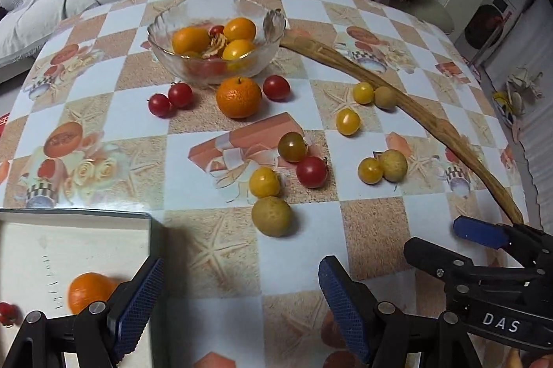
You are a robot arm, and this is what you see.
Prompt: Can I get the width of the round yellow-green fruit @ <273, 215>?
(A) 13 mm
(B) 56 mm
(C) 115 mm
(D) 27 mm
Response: D

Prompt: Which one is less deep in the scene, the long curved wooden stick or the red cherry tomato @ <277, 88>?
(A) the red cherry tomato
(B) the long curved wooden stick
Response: A

